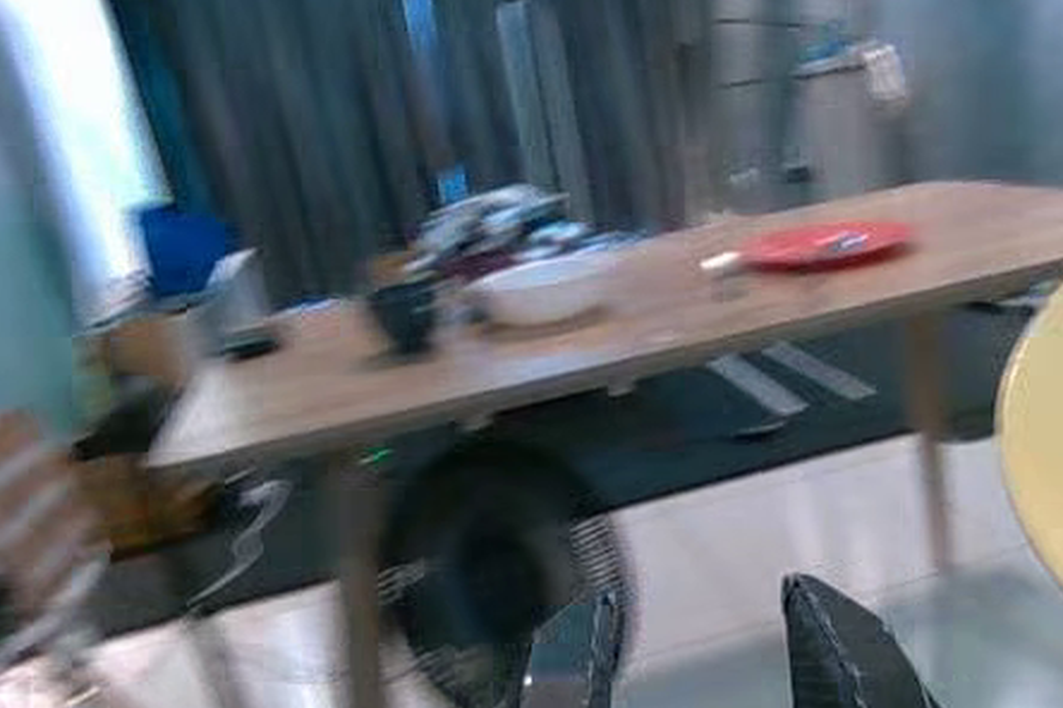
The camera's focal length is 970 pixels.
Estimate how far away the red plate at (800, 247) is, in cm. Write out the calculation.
Physical size ≈ 18.5 cm
Edges: (740, 252), (907, 240)
Size in pixels = √((907 − 740)² + (252 − 240)²) = 167 px
Depth = focal length × physical size ÷ size in pixels = 970 × 18.5 ÷ 167 = 107.5 cm
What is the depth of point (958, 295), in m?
0.896
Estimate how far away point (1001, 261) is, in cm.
94.3
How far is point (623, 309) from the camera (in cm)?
99.7
